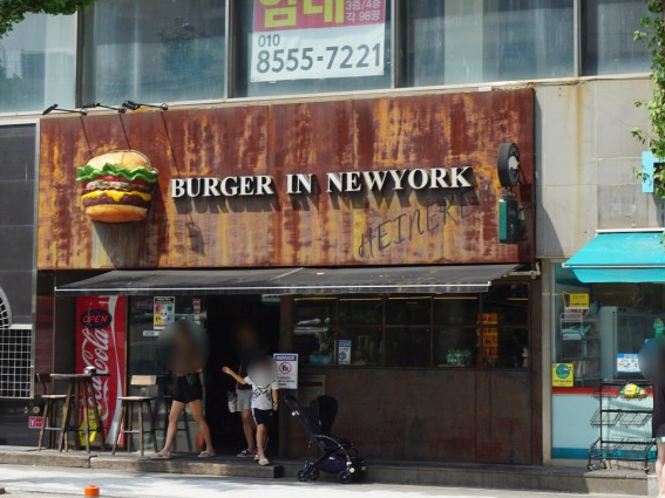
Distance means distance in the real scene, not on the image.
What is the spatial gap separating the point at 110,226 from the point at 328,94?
12.1 feet

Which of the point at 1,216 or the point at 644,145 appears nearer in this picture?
the point at 644,145

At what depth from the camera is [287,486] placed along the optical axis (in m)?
17.1

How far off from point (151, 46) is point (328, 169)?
3622 millimetres

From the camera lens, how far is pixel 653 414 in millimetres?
16017

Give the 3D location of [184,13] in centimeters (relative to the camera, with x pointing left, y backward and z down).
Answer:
(217, -2020, -346)

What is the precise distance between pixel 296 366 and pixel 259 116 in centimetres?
347

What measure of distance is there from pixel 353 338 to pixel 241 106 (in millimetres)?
3602

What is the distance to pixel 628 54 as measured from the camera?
17.8 meters

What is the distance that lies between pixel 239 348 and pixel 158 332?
1.31 metres

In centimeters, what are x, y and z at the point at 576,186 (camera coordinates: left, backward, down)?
(-307, -1769, -79)

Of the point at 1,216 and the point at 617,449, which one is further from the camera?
the point at 1,216

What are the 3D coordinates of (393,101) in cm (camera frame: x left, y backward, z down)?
(-81, -1848, -197)

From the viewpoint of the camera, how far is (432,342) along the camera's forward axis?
18.6 meters

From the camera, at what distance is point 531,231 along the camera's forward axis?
58.3ft

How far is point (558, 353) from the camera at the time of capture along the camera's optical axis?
1787cm

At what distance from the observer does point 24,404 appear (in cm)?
2042

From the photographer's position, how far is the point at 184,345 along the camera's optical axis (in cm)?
1962

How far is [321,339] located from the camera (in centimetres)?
1928

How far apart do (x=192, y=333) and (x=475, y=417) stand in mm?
4263
